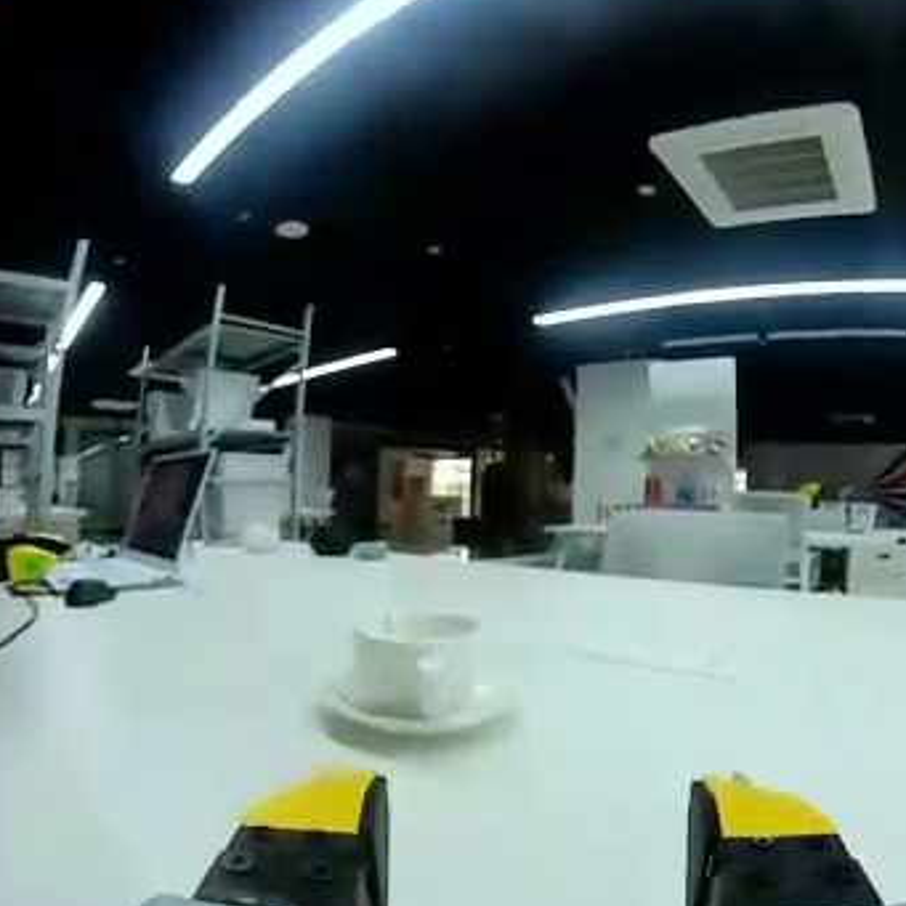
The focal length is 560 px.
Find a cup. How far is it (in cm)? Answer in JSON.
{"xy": [413, 662], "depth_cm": 35.4}
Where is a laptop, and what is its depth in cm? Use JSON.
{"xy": [147, 561], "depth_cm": 92.5}
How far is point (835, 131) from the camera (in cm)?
164.8
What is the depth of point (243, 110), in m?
1.675
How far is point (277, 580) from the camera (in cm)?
102.0
